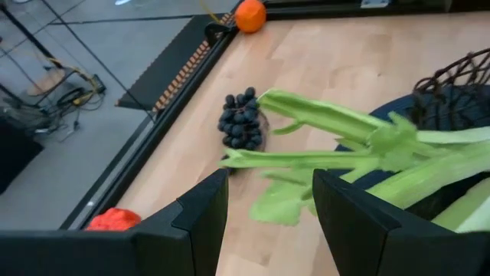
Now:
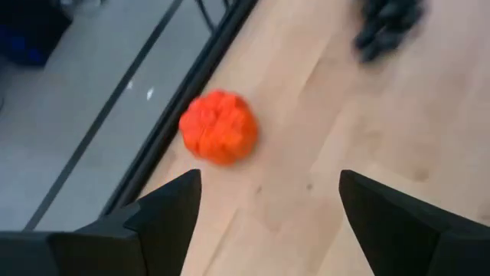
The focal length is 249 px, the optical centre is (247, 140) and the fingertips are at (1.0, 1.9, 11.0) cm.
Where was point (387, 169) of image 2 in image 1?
[244, 258]
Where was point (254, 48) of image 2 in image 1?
[157, 172]
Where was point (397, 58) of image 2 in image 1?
[250, 173]
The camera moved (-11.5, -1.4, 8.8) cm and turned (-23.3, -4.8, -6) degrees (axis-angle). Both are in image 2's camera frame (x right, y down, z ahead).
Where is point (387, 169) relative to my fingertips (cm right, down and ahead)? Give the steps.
Same point in image 1: (244, 258)
Lens distortion: small
Without the rotation = (244, 258) rotated by (23.3, 4.8, 6) degrees = (258, 149)
Parallax in x = 258 - 387 = -129 px
Pixels from centre = 258 - 247 = 11 px
Depth = (focal length × move right - pixels from centre × move ahead) / parallax = (249 × (-11.5) - 11 × 8.8) / (-129) = (-2863.5 - 96.8) / (-129) = -2960.3 / (-129) = 22.9 cm
Right of the camera ≈ 13.1 cm
Down from the camera ≈ 2.7 cm
Offset = (right, down, depth) - fingertips = (13.1, 2.7, 22.9) - (1.0, 1.9, 11.0) = (12.1, 0.8, 11.9) cm
Between the fingers? no
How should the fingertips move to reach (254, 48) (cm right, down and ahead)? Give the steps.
Same point in image 1: (157, 172)
Lens distortion: small
Without the rotation = (157, 172) rotated by (23.3, 4.8, 6) degrees = (180, 61)
Parallax in x = 180 - 254 = -74 px
Pixels from centre = 180 - 247 = -67 px
Depth = (focal length × move right - pixels from centre × move ahead) / parallax = (249 × (-11.5) - (-67) × 8.8) / (-74) = (-2863.5 - (-589.6)) / (-74) = -2273.9 / (-74) = 30.7 cm
Right of the camera = (x - centre x) × depth / focal length = (254 - 247) × 30.7 / 249 = 0.9 cm
Down from the camera = (y - centre y) × depth / focal length = (48 - 140) × 30.7 / 249 = -11.3 cm
Offset = (right, down, depth) - fingertips = (0.9, -11.3, 30.7) - (1.0, 1.9, 11.0) = (-0.1, -13.2, 19.7) cm
Between the fingers? no
